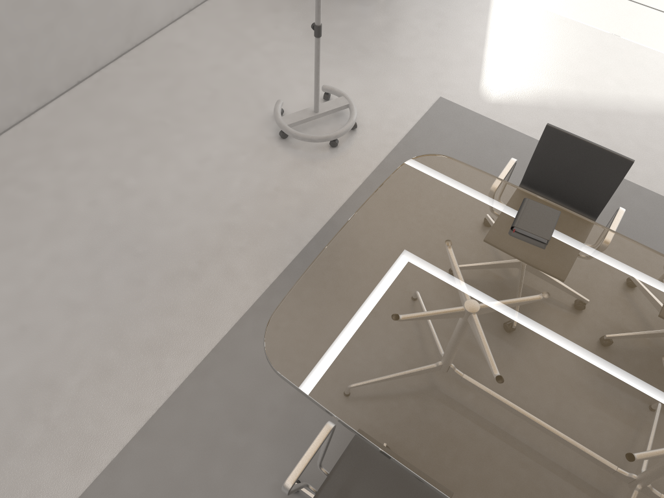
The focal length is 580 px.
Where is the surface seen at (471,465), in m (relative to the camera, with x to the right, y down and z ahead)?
(0.45, 0.70, 1.86)

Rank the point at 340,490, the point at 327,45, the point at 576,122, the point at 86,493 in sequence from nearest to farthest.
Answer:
the point at 340,490 → the point at 86,493 → the point at 576,122 → the point at 327,45

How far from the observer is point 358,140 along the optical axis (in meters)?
3.76

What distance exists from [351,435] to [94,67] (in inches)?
122

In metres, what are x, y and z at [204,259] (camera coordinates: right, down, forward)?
(-0.70, 0.06, 3.17)

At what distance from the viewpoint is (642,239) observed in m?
3.35

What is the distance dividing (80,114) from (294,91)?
56.4 inches

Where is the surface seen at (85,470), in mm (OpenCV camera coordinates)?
(-1068, 961, 2495)

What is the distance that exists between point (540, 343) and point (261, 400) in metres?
1.29

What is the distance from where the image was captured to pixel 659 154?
3.79 m

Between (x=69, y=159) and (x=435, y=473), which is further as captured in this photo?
(x=69, y=159)

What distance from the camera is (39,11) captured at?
11.5 feet

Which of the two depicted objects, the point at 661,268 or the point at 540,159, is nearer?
the point at 661,268

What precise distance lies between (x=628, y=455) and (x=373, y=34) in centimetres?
353

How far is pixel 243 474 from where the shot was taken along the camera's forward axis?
8.21 ft

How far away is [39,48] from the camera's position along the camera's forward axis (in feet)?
11.9

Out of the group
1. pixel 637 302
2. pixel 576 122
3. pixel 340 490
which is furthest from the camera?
pixel 576 122

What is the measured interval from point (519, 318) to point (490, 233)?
40 cm

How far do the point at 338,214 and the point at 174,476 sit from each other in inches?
64.7

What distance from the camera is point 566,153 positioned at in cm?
274

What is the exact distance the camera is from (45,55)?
3676mm

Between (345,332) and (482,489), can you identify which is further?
(345,332)

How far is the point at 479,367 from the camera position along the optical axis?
2.06 m
